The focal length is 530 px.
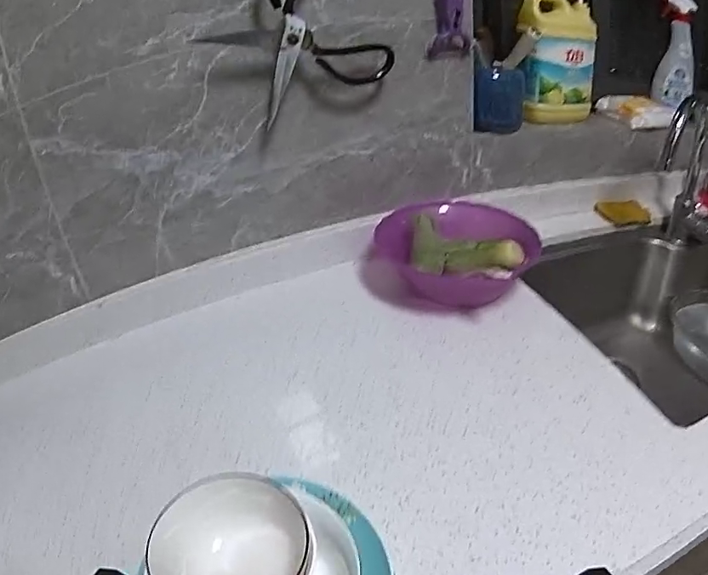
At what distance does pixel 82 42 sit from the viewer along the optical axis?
49.7 centimetres

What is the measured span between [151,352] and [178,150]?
256 mm

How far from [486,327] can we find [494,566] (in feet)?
1.01

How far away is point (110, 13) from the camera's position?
0.49 metres

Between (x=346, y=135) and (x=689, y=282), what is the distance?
0.71 m

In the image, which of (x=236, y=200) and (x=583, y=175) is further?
(x=583, y=175)

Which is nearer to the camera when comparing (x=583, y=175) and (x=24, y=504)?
(x=24, y=504)

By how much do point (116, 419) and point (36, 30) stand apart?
1.532ft

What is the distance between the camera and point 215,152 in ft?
2.09

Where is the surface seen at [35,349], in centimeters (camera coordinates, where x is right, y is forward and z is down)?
(-43.0, 61.7, 6.0)

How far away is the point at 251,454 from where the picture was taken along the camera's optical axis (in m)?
0.49

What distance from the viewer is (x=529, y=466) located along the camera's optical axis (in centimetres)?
45.5

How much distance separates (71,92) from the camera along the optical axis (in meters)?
0.52

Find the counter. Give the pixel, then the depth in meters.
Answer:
[434, 429], 0.499 meters

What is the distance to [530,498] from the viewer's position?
1.399 ft

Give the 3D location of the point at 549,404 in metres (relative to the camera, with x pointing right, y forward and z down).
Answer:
(0.206, 0.517, 0.116)

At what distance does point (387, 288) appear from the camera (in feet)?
2.29

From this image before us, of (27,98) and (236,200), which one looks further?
(236,200)
